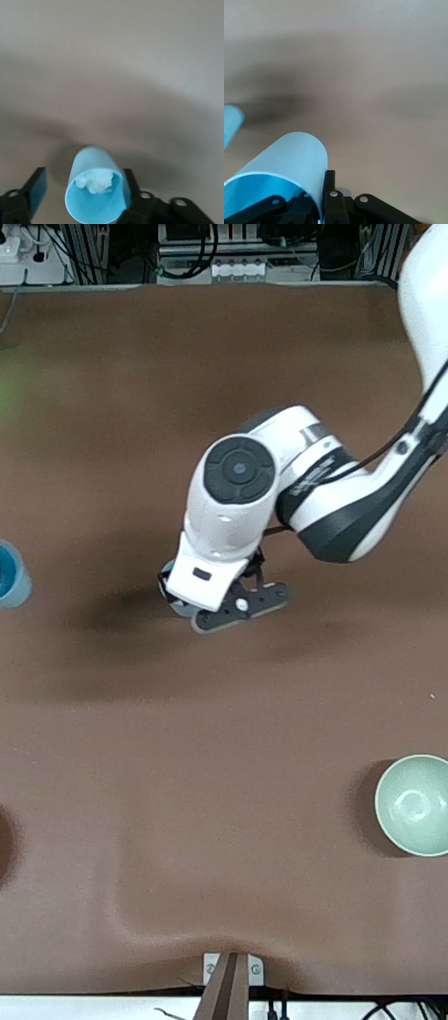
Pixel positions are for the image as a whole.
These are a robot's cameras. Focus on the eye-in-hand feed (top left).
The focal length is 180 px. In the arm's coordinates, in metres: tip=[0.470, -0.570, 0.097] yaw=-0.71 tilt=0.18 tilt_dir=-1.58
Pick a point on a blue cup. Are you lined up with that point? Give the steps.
Blue cup: at (92, 161)
Where the gripper would land: (80, 140)
Error right in the picture: about 0.012 m
Error up in the picture: about -0.007 m
Picture right, in the arm's axes = (cos(yaw), sin(yaw)) = (cos(-0.71), sin(-0.71)) = (0.758, -0.652)
Picture up, in the arm's axes = (-sin(yaw), cos(yaw)) = (0.652, 0.758)
Move = error right * picture right + error up * picture up = 0.012 * (0.758, -0.652) + (-0.007) * (0.652, 0.758) = (0.005, -0.013) m
New position = tip + move = (0.470, -0.570) + (0.005, -0.013) = (0.475, -0.583) m
Length of the move = sqrt(0.005^2 + (-0.013)^2) = 0.014 m
Lined up (within 0.02 m)? 0.014 < 0.02, so yes
